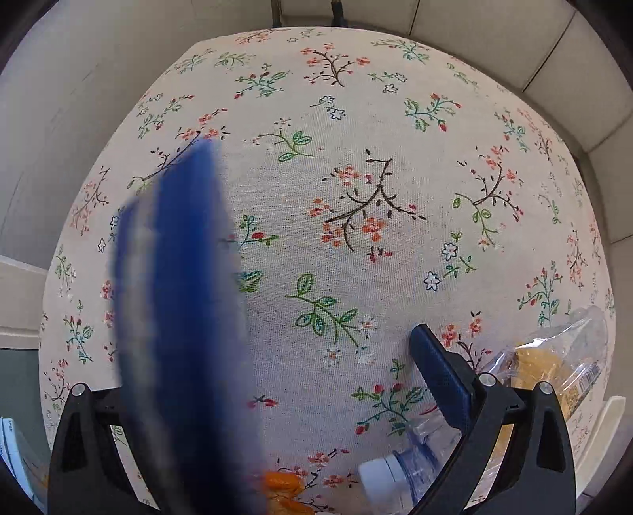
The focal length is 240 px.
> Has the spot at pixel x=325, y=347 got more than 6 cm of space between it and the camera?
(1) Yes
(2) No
(1) Yes
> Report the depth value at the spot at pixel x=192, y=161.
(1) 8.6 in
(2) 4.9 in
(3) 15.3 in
(2) 4.9 in
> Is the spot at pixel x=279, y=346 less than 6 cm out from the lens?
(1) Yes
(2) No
(2) No
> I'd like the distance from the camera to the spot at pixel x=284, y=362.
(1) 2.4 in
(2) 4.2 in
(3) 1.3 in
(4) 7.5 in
(2) 4.2 in
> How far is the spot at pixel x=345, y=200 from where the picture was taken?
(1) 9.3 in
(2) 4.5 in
(2) 4.5 in
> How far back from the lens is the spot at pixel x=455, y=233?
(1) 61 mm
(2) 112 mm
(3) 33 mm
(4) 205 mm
(2) 112 mm
